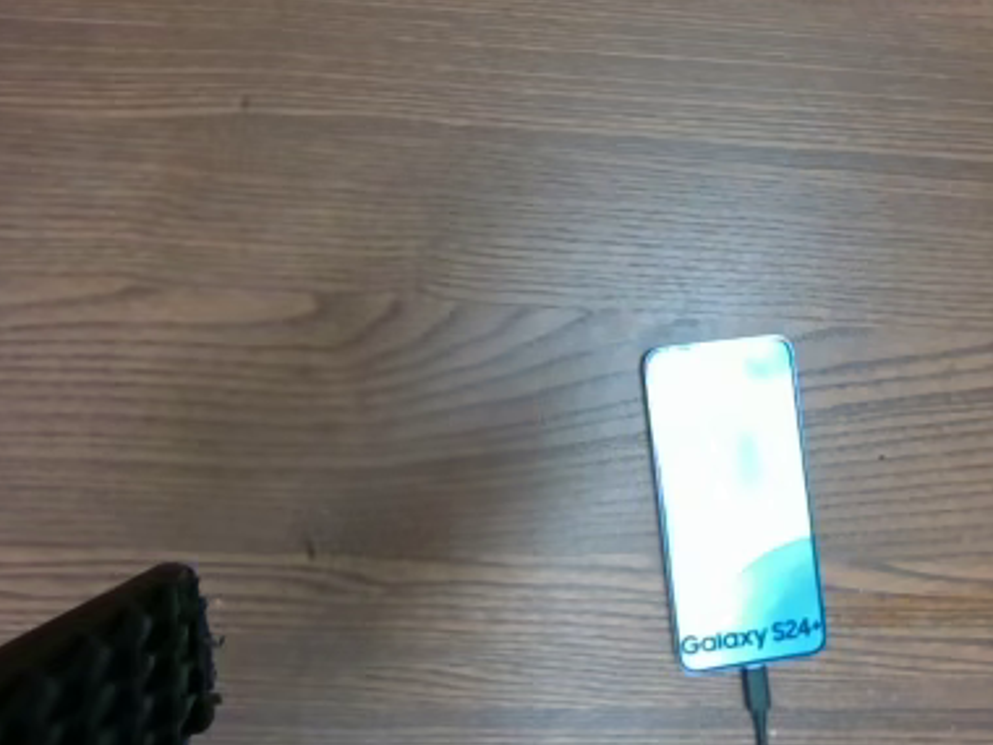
| distance from camera to the phone seen at [725, 398] | 42.1 cm |
| the phone seen at [725, 398] width, estimated | 7.3 cm |
| the phone seen at [725, 398] len | 15.6 cm |
